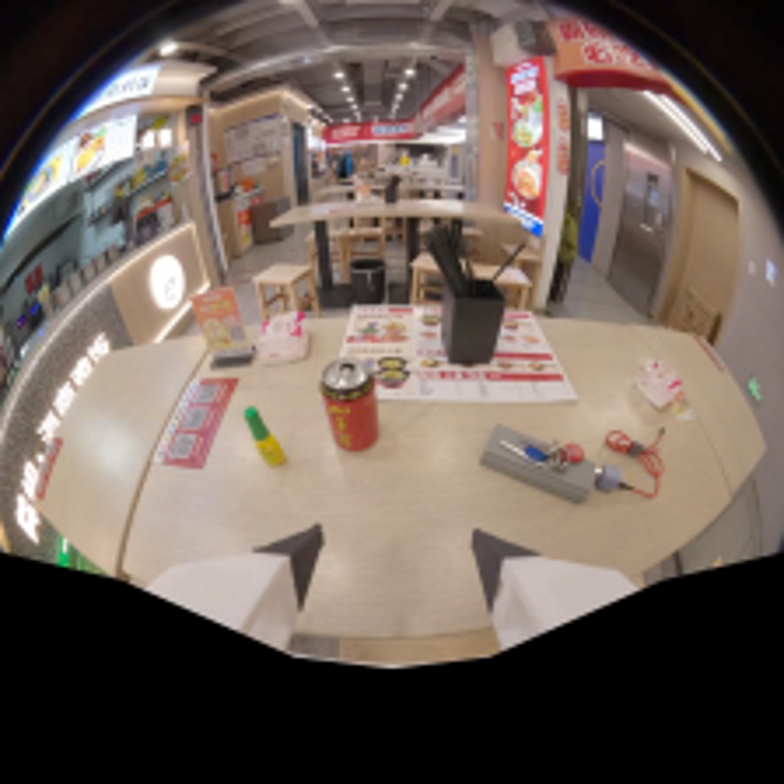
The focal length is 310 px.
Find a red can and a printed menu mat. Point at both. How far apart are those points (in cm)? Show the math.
Red can: at (351, 404), depth ~ 33.7 cm
Printed menu mat: at (484, 383), depth ~ 48.4 cm
Offset in the image plane ~ 19.8 cm
Depth offset = 48.4 - 33.7 = 14.7 cm
Distance = sqrt(offset in the image plane**2 + depth offset**2) = sqrt(19.8**2 + 14.7**2) = 24.7 cm
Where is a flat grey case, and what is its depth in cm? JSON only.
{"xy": [540, 463], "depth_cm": 33.4}
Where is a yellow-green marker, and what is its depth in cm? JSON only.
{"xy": [264, 435], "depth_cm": 34.5}
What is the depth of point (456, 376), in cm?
49.6
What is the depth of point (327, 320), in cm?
63.6
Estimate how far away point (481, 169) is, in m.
1.988
